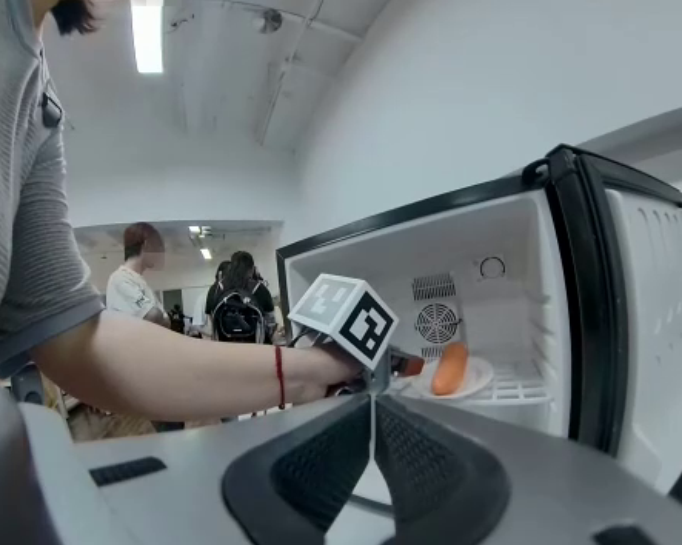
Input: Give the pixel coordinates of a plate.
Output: (474, 385)
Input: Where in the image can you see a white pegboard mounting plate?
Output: No white pegboard mounting plate in this image.
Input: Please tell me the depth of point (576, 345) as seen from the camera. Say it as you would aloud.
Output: Fifteen centimetres.
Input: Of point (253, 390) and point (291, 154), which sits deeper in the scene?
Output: Point (291, 154).
